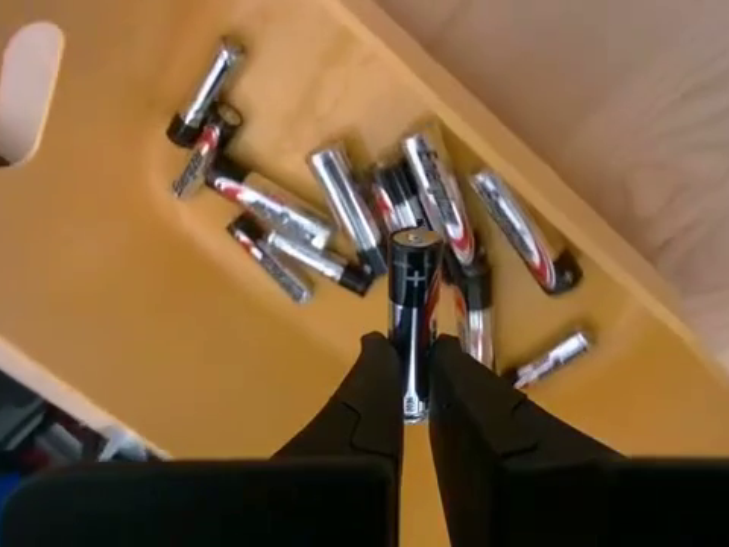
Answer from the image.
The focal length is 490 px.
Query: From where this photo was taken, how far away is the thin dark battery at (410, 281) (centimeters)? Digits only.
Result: 9.8
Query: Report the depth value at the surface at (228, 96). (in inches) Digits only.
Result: 6.8
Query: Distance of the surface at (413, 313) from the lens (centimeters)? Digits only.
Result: 9.9
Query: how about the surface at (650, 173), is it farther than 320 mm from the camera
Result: No
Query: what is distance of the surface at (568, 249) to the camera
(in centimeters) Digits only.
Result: 16.6
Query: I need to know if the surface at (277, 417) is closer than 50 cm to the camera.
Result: Yes
